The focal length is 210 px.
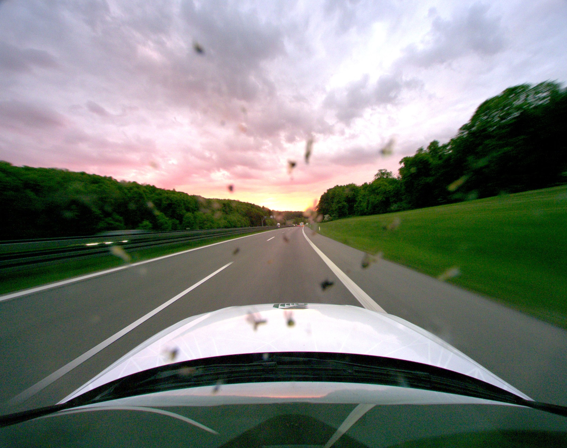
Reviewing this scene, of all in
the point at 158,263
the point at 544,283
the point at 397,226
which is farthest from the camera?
the point at 397,226

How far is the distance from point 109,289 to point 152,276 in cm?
132

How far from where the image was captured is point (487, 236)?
7.86 metres

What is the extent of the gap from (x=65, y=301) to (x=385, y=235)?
14.8m

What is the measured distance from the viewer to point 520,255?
5928 mm

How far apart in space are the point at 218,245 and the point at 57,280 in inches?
406

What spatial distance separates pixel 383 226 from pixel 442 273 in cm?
1240

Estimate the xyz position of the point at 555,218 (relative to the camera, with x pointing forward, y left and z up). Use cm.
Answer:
(682, -863, 12)

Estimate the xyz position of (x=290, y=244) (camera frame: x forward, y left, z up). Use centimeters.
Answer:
(1622, -24, -165)

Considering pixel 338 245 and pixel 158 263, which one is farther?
pixel 338 245

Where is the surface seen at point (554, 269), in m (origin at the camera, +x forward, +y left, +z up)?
(4.79, -6.04, -1.05)

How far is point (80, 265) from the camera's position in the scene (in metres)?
7.68

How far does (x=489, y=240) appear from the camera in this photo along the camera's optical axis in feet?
22.0

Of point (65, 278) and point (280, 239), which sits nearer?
point (65, 278)

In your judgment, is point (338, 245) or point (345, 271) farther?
point (338, 245)

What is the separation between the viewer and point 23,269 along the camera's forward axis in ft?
18.5

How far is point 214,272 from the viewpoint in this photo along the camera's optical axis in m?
7.03

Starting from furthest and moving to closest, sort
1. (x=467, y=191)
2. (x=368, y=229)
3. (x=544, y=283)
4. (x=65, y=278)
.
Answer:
(x=467, y=191)
(x=368, y=229)
(x=65, y=278)
(x=544, y=283)

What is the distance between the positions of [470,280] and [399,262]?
286 centimetres

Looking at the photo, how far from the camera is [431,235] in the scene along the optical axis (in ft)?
34.2

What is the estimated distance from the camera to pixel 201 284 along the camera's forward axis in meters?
5.62

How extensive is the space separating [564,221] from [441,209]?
1211 inches

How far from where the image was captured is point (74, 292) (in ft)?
16.4
